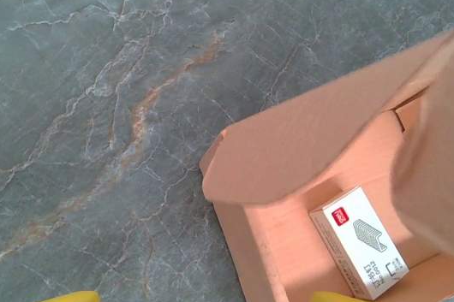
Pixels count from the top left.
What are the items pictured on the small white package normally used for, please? Fastening sheets of paper together
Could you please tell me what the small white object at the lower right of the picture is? A small box of staples
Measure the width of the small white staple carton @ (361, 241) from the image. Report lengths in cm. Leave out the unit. 3.3
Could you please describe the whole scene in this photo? An open, orange-tinted cardboard box sits on a dark grey, marble-patterned surface with white and rust-coloured veins. Inside it is a small white package with a red logo and a picture of staples. Yellow tips, probably the gripper's fingers, show at the bottom edge.
